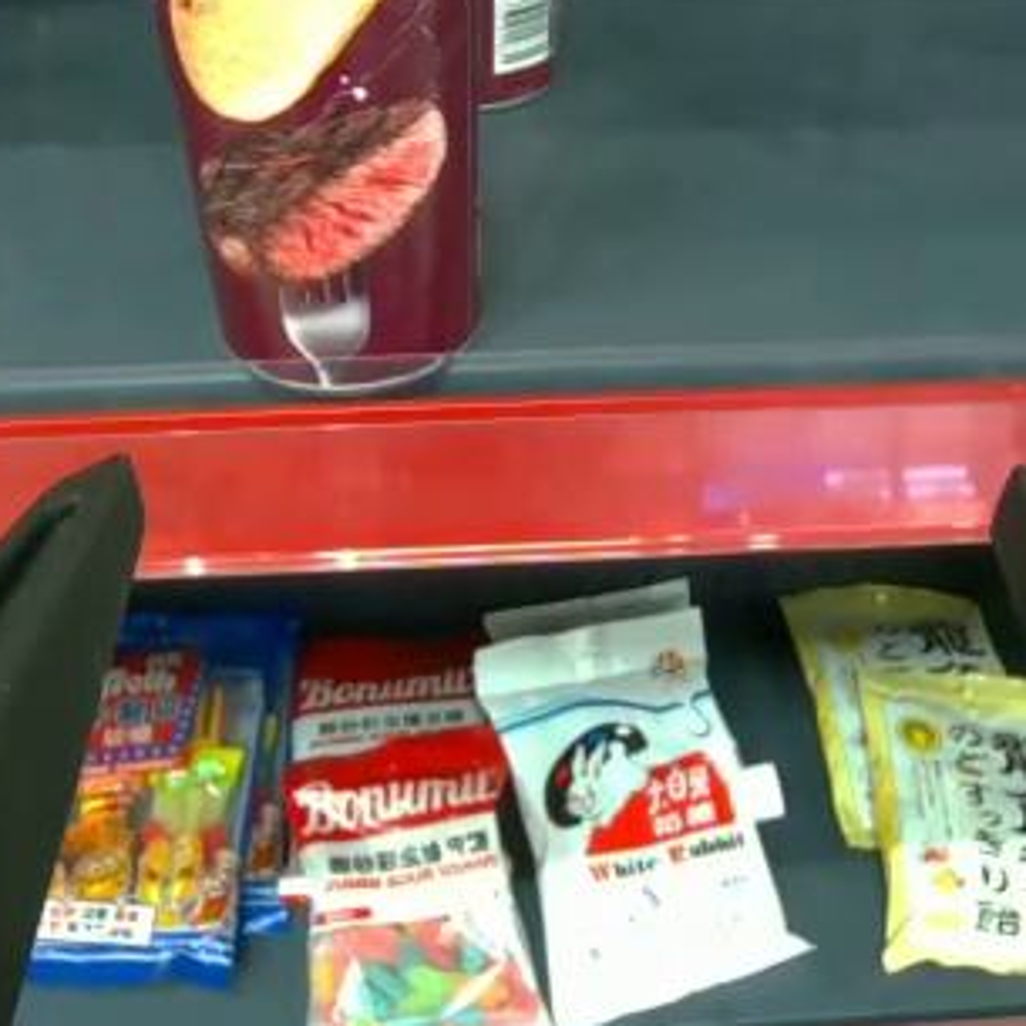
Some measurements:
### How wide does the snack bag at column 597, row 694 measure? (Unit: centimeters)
12.3 centimeters

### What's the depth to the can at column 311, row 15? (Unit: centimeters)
20.2 centimeters

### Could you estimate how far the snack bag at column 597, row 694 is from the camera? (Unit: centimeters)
65.2 centimeters

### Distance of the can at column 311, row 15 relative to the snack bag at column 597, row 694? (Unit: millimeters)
497 millimeters

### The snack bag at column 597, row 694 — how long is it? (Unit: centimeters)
21.1 centimeters

